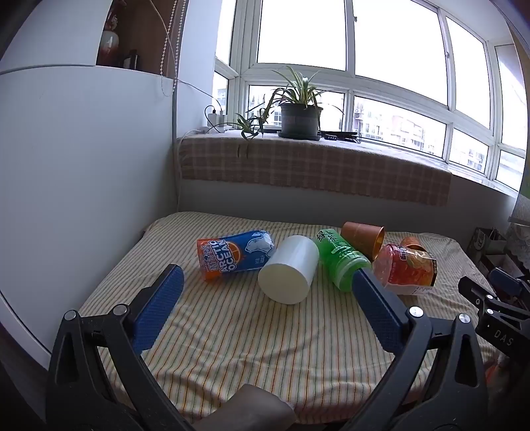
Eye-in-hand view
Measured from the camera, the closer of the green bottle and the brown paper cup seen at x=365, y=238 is the green bottle.
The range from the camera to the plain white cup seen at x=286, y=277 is 10 in.
